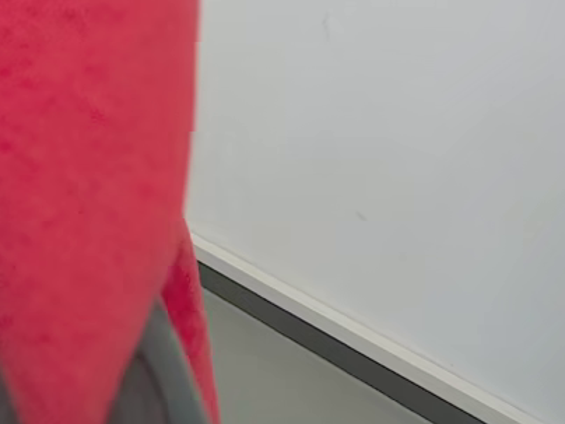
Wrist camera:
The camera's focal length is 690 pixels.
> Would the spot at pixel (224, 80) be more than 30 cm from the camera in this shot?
yes
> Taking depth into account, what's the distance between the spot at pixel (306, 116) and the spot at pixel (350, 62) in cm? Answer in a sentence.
distance from the spot at pixel (306, 116) to the spot at pixel (350, 62) is roughly 7.9 cm
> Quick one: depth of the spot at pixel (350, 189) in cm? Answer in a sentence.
The distance from the camera to the spot at pixel (350, 189) is 74.1 cm.
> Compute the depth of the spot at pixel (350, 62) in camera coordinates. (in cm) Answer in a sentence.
The distance between the camera and the spot at pixel (350, 62) comes out to 67.1 cm.
